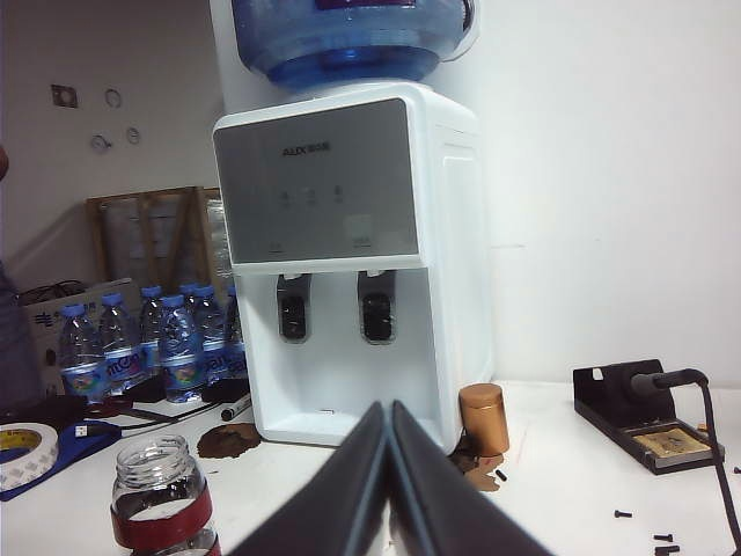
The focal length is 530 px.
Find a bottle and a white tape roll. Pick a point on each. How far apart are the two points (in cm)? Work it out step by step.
Bottle: at (81, 350), depth ~ 83.3 cm
White tape roll: at (37, 437), depth ~ 63.6 cm
Gap in the image plane ~ 9.6 cm
Depth gap = 83.3 - 63.6 = 19.7 cm
Total distance = sqrt(gap in the image plane**2 + depth gap**2) = sqrt(9.6**2 + 19.7**2) = 21.9 cm
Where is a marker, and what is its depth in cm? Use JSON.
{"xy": [233, 410], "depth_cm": 74.4}
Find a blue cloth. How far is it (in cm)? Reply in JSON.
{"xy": [75, 448], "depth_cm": 65.4}
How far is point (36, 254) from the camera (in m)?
2.504
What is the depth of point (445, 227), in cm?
54.7
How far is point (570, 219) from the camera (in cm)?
71.1
